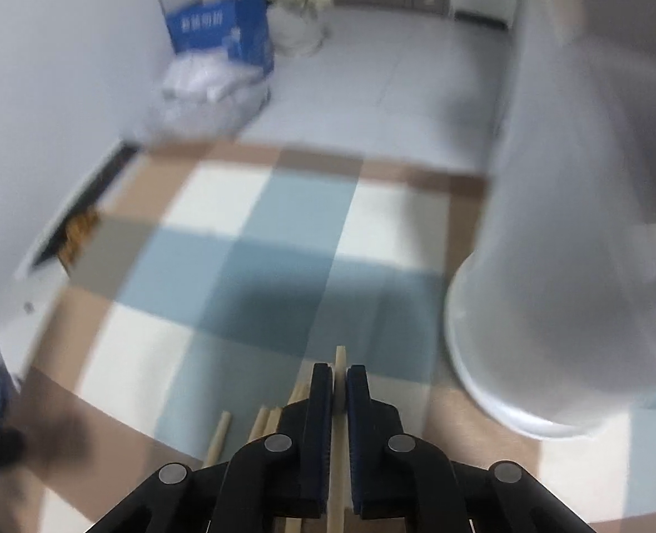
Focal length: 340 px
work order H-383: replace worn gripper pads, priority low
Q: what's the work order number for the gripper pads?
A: it's H-383
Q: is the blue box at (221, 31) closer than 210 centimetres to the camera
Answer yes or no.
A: yes
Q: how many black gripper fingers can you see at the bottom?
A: there are two black gripper fingers.
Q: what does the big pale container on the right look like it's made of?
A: it looks like cloudy, see-through plastic.
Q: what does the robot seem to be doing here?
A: it seems to be picking up thin wooden sticks from the table.
